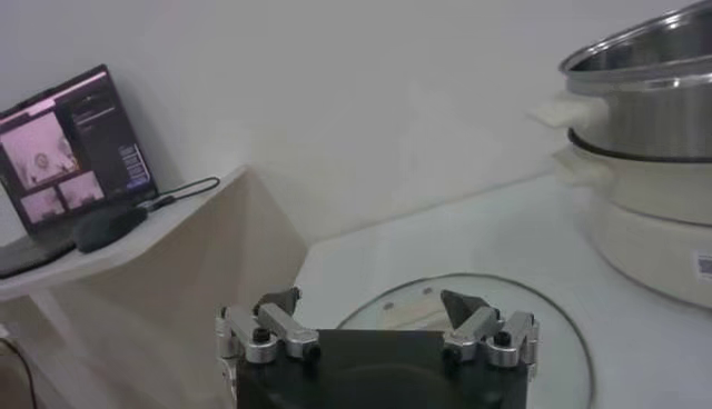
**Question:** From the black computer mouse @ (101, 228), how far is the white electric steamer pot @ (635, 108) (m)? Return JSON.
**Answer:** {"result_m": 0.575}

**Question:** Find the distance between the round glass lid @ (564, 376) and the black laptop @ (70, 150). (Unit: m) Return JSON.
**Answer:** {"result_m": 0.908}

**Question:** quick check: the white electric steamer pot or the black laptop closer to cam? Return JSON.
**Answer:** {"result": "white electric steamer pot"}

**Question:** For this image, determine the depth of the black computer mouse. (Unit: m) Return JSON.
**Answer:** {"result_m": 0.459}

